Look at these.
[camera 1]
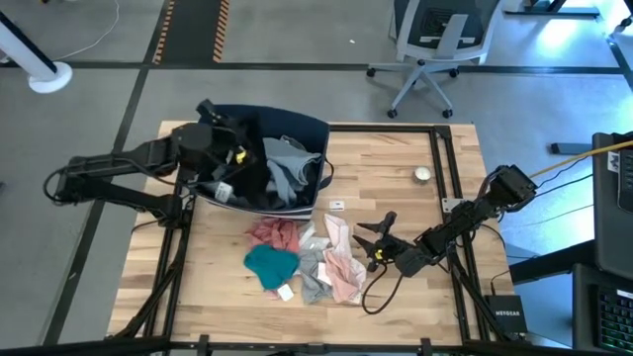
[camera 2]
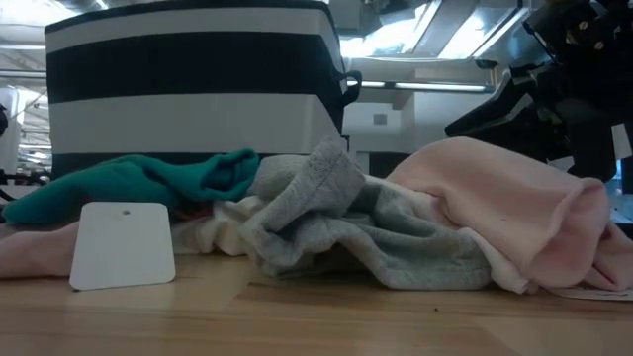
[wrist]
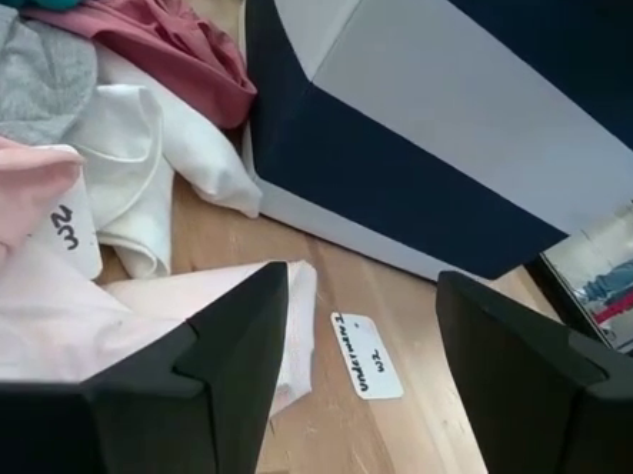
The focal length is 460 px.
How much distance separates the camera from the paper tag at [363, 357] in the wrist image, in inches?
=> around 10.0 inches
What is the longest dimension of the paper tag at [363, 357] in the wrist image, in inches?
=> around 2.0 inches
